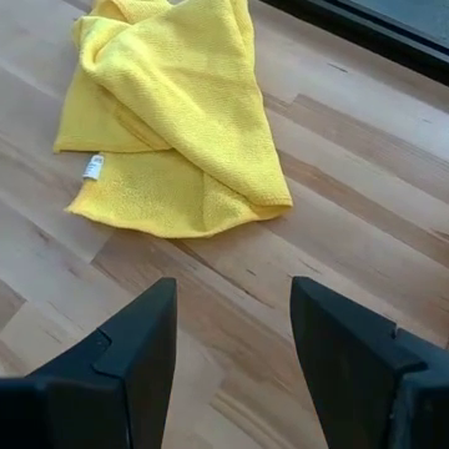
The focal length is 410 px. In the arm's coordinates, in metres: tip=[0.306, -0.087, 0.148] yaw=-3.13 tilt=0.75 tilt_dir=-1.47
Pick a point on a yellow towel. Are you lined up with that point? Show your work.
Yellow towel: pixel (164, 105)
Where the gripper would land if it went straight down: (238, 350)
Offset right in the image: about -0.046 m
Offset up in the image: about 0.163 m
Image right, in the arm's axes = (cos(yaw), sin(yaw)) = (cos(-3.13), sin(-3.13)) = (-1.000, -0.012)
Image up, in the arm's axes = (-sin(yaw), cos(yaw)) = (0.012, -1.000)
Move = offset right * image right + offset up * image up = -0.046 * (-1.000, -0.012) + 0.163 * (0.012, -1.000) = (0.048, -0.162) m
New position = tip + move = (0.306, -0.087) + (0.048, -0.162) = (0.354, -0.249) m
Length of the move = sqrt(0.048^2 + (-0.162)^2) = 0.169 m
Lined up (within 0.02 m)? 0.169 >= 0.02, so no
